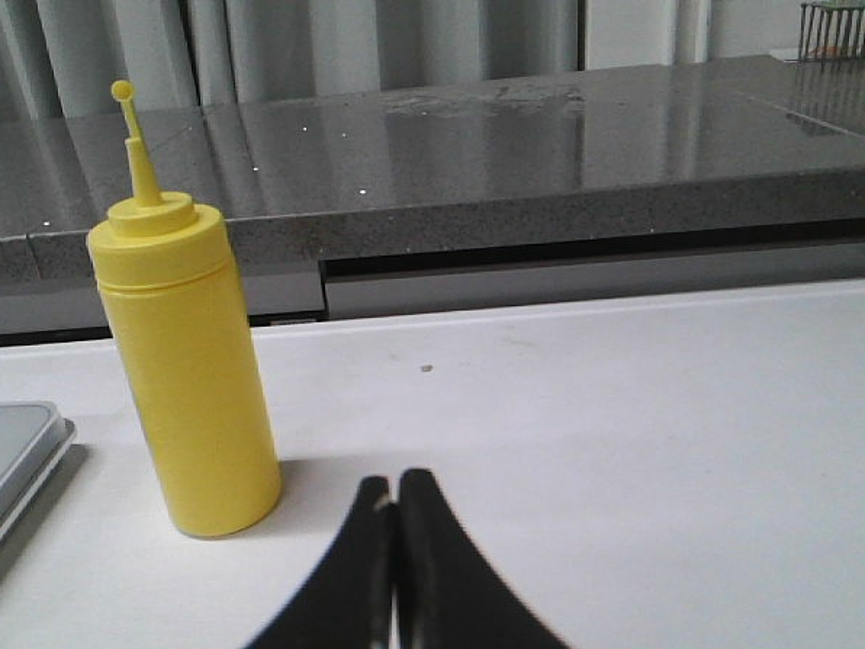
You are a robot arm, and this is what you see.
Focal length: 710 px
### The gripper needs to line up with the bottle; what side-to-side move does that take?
10.0 cm to the left.

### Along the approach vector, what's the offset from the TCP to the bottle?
19.8 cm.

